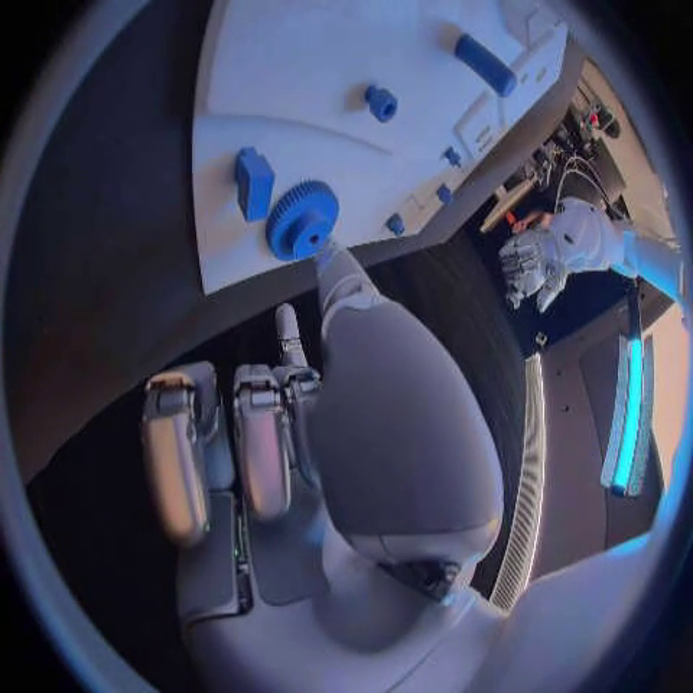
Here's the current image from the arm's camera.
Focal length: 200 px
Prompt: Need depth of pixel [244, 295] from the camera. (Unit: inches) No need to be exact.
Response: 7 in.

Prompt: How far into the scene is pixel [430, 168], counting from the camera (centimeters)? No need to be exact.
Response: 18 cm.

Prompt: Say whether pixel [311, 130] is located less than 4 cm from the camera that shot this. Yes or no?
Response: No.

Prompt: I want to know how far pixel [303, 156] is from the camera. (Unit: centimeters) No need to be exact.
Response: 9 cm.

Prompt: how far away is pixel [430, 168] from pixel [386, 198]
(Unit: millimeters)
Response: 69 mm.

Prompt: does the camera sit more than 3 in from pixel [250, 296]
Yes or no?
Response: Yes.

